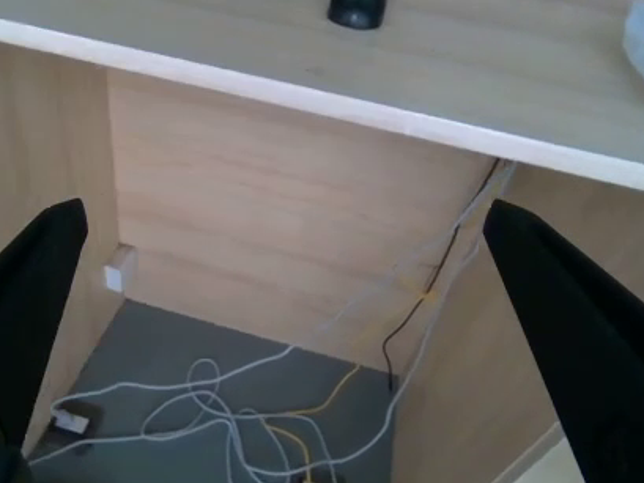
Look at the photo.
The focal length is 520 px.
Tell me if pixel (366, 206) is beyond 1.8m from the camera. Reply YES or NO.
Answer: NO
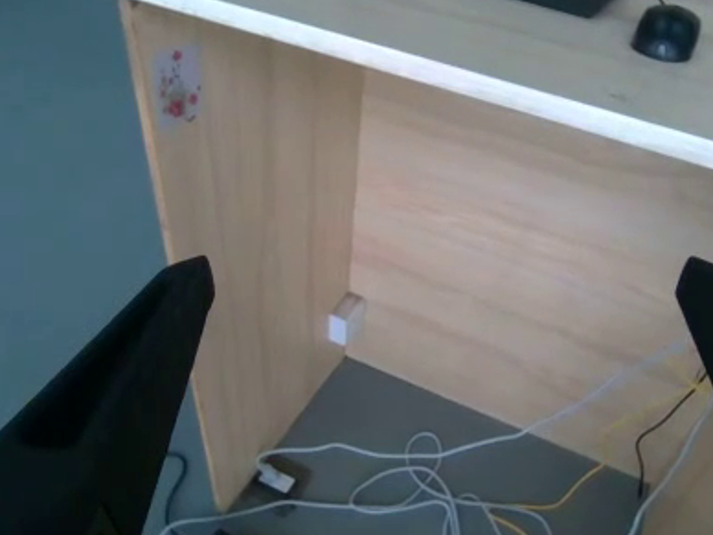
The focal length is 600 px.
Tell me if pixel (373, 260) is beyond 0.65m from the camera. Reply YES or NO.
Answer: YES
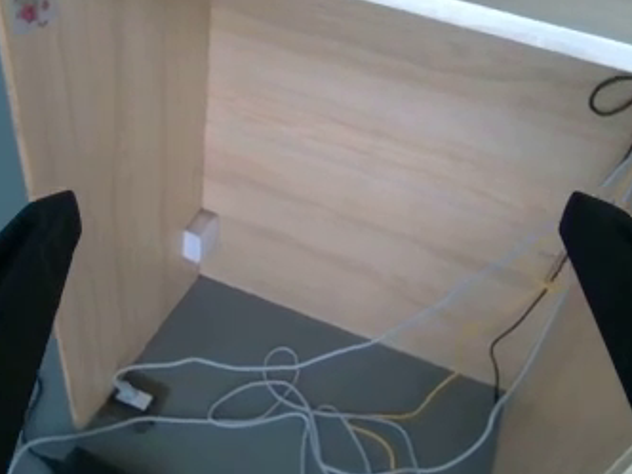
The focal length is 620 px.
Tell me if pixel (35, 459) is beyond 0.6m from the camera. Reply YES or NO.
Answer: YES
